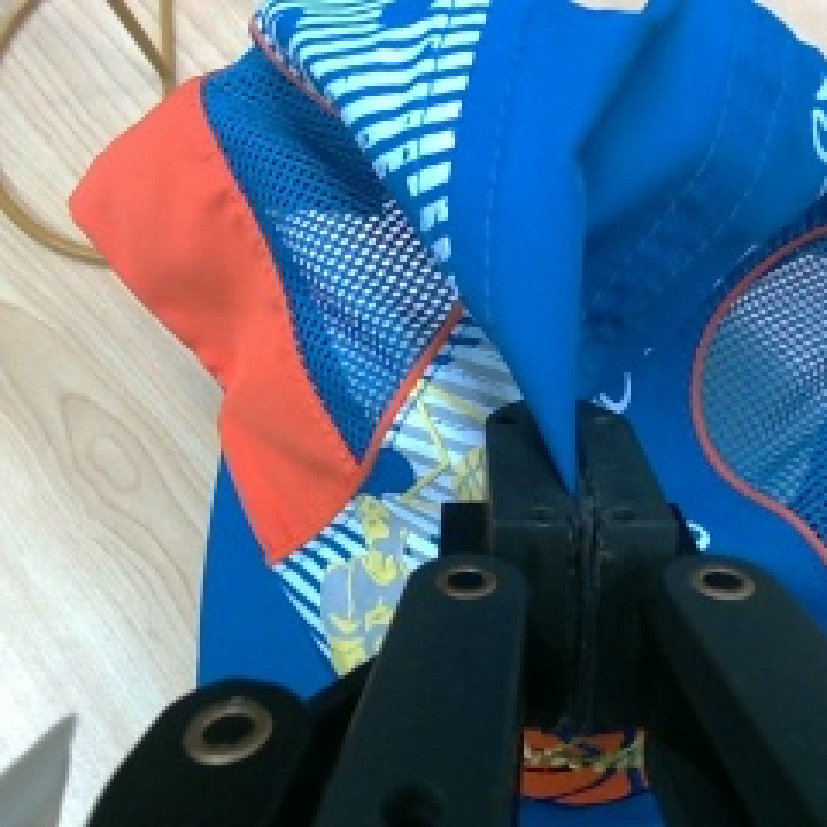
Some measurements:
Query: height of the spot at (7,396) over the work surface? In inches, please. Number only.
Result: 0.0
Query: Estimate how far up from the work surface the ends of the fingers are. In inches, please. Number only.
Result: 5.3
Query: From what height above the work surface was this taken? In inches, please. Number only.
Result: 9.7
